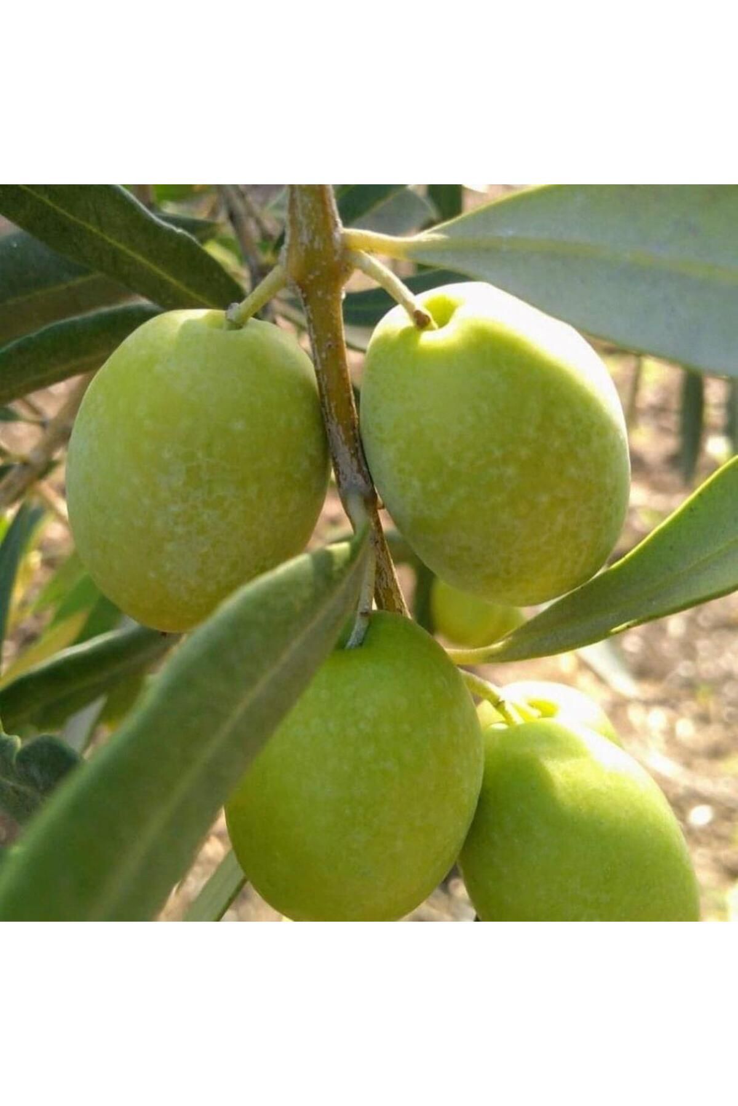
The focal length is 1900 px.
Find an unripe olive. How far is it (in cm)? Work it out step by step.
Pixel: (195, 464)
Edges: (139, 620), (250, 320)
Apparent span = sqrt((250 - 139)^2 + (620 - 320)^2) = 320 px
Actual span ≈ 2.5 cm
Distance from the camera = focal length * actual span / apparent span = 1900 * 2.5 / 320 = 14.8 cm
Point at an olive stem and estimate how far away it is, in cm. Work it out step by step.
Pixel: (330, 360)
Edges: (300, 185), (386, 609)
Apparent span = sqrt((386 - 300)^2 + (609 - 185)^2) = 433 px
Actual span ≈ 3.5 cm
Distance from the camera = focal length * actual span / apparent span = 1900 * 3.5 / 433 = 15.4 cm
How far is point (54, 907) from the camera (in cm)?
11.2
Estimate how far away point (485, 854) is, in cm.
15.6
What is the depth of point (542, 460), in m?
0.144
